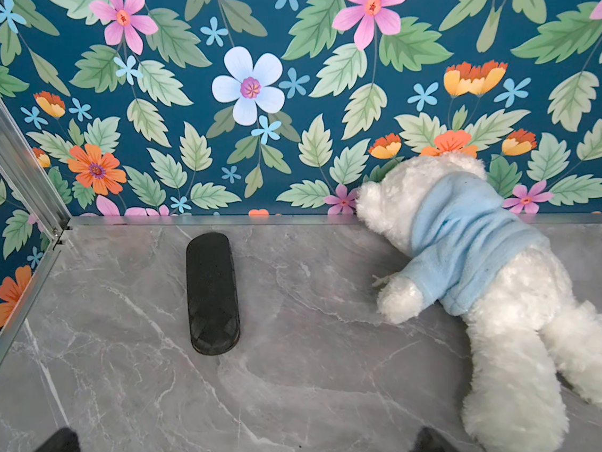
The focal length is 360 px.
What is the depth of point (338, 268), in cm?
46.7
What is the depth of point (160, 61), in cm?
41.3
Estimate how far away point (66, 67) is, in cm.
42.9
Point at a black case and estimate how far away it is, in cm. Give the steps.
Pixel: (211, 292)
Edge pixels: (206, 233), (217, 355)
Size in the image = sqrt((217 - 206)**2 + (355 - 233)**2) = 122 px
Actual size ~ 15.5 cm
Distance = focal length * actual size / size in the image = 360 * 15.5 / 122 = 45.7 cm
